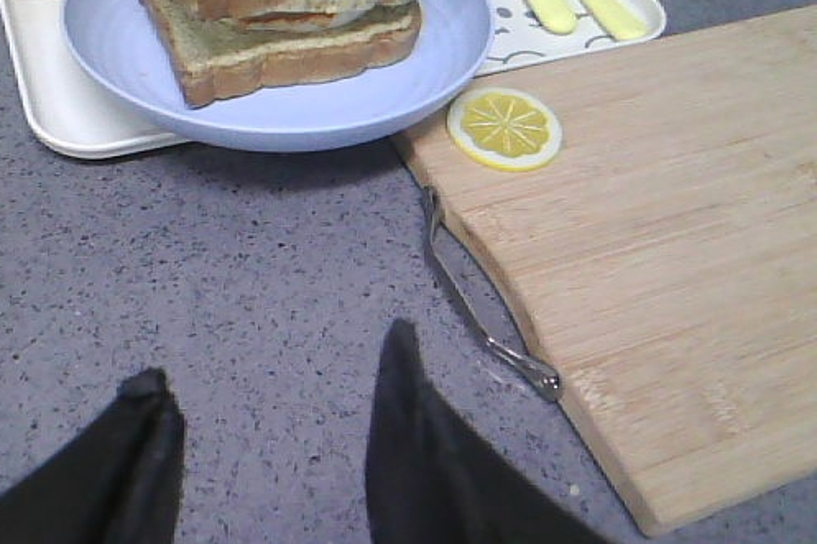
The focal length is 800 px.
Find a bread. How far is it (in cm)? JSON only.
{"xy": [219, 61], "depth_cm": 39.3}
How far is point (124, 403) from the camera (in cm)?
10.5
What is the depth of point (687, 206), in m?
0.386
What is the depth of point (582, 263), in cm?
36.0
